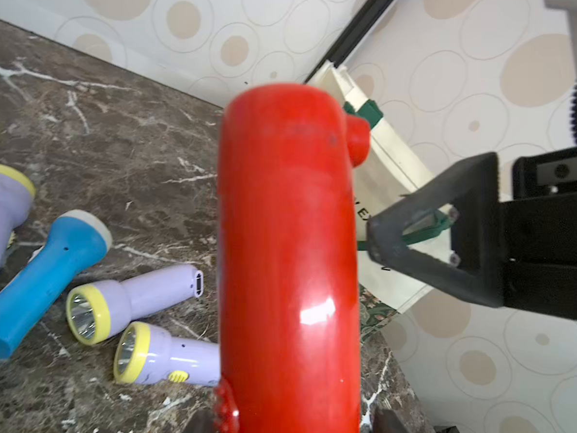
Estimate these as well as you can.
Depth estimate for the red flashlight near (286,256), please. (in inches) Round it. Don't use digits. Three inches
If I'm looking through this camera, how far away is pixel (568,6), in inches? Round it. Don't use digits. Five inches
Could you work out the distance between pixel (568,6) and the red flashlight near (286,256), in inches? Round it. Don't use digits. Six inches
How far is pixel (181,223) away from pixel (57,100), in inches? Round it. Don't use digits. Eight inches
